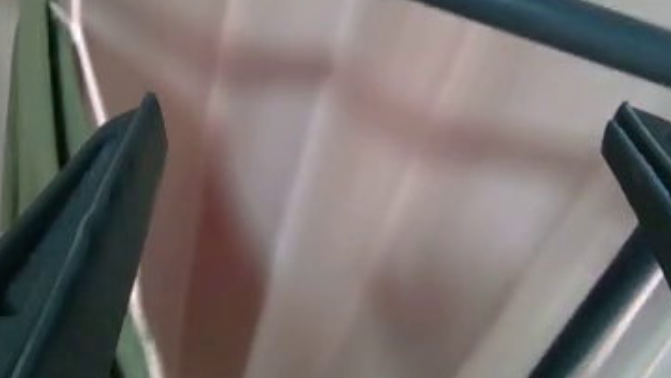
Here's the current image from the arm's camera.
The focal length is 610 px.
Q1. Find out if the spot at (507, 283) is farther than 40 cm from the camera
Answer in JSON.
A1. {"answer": true}

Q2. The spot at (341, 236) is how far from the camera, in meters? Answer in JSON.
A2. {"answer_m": 0.64}

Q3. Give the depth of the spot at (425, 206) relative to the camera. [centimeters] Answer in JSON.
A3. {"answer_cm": 61}

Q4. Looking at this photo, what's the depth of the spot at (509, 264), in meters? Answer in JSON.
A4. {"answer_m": 0.66}

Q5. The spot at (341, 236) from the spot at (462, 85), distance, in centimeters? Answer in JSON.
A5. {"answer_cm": 22}

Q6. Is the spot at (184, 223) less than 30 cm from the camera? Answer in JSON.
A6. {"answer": false}

